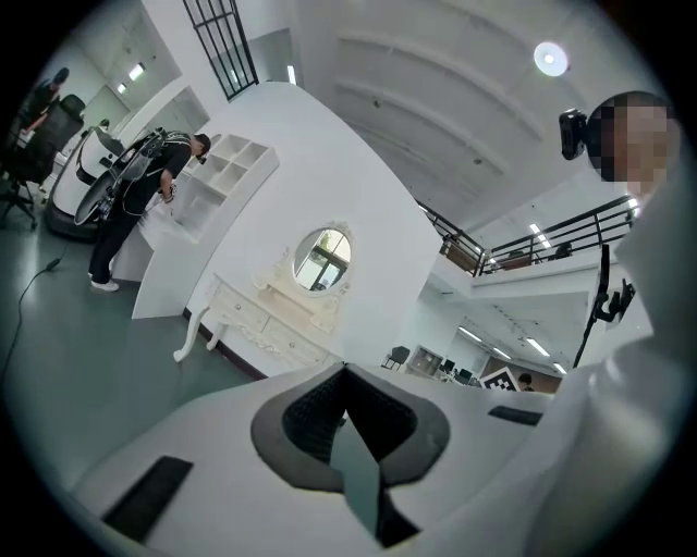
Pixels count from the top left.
What's the depth to the point at <358, 193> (feet)? Use a full sentence.
=> In camera coordinates, the point at <358, 193> has a depth of 4.9 feet.
quick q: the point at <349, 254> under 6.8 feet from the cam?
=> yes
Please report the distance between the lens and the point at <475, 196>. Use feet. Use a full sentence.
=> The point at <475, 196> has a depth from the camera of 13.6 feet.
What depth does the camera see the point at <268, 280> at (feet)? Use a full sentence.
=> In this image, the depth of the point at <268, 280> is roughly 4.3 feet.
Of the two, the point at <451, 190> and the point at <396, 310>, which one is farther back? Use a full sentence.
=> For the point at <451, 190> versus the point at <396, 310>, the deeper object is the point at <451, 190>.
Distance, the point at <355, 234> to the point at <358, 193> (feet)? Use a full sentence.
=> The straight-line distance between the point at <355, 234> and the point at <358, 193> is 1.5 feet.
